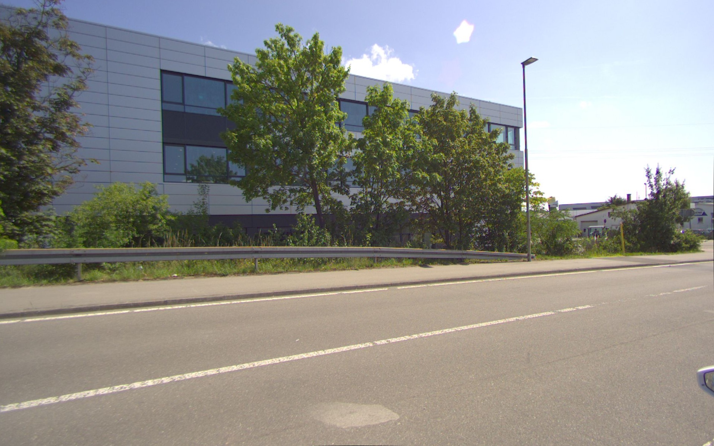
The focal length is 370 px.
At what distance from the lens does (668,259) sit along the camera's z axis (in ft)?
55.0

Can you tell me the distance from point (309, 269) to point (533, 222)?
13343mm

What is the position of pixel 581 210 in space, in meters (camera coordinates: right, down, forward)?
(40.58, -2.66, 67.13)

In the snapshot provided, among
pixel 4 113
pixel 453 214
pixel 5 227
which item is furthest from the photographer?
pixel 453 214

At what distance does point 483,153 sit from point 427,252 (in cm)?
710

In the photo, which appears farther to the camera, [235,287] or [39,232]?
[39,232]

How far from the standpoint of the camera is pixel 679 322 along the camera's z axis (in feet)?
19.0

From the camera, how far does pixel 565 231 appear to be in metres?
18.9

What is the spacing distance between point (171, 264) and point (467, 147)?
11.5 meters

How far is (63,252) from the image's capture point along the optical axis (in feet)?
26.6

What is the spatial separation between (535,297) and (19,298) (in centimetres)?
984

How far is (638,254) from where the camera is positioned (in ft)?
61.7

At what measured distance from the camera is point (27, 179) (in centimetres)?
948

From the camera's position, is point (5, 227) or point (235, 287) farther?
point (5, 227)

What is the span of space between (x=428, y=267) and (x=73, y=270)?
9.59 meters

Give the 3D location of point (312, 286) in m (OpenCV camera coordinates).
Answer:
(-1.06, 1.32, 8.28)

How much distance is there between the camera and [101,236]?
9407 mm

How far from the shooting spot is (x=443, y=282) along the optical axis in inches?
380

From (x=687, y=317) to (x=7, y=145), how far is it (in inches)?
603

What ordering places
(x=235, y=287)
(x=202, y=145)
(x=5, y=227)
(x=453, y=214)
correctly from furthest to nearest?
(x=202, y=145) > (x=453, y=214) > (x=5, y=227) > (x=235, y=287)

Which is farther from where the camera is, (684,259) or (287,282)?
(684,259)

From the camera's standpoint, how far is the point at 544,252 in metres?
17.3

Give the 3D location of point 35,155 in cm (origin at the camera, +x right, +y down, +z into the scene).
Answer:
(-829, -174, 937)
